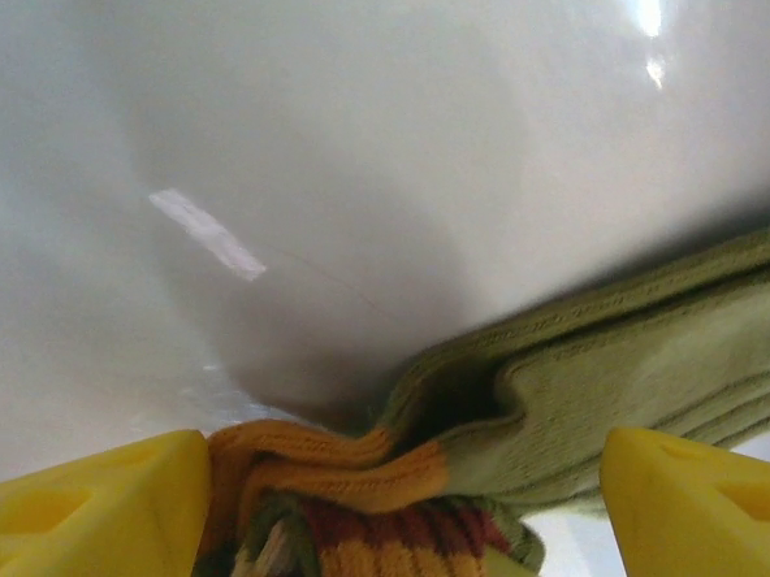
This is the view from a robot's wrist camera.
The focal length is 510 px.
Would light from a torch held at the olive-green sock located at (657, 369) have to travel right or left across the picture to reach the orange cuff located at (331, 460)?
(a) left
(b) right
a
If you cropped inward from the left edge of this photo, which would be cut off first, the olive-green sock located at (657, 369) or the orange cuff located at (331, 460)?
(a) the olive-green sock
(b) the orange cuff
b
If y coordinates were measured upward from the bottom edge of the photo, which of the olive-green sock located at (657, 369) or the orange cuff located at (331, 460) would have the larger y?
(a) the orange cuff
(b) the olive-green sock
b
